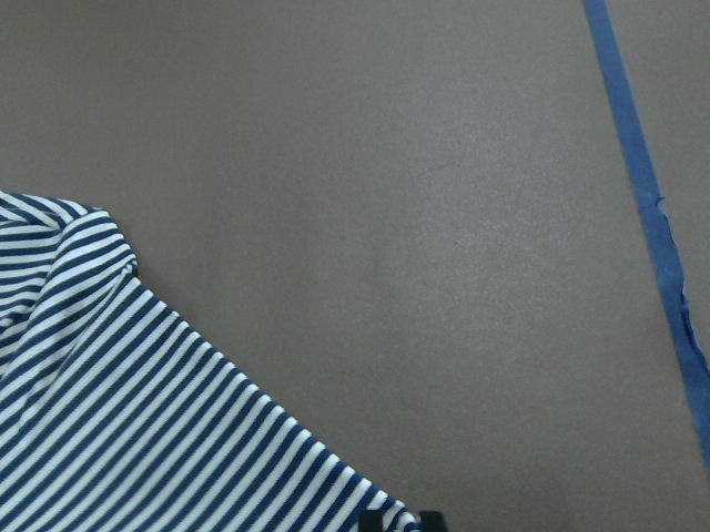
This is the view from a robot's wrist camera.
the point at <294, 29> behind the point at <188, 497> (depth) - 94 millimetres
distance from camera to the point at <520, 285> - 191 millimetres
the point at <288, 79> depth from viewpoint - 246 millimetres
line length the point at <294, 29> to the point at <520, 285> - 172 millimetres
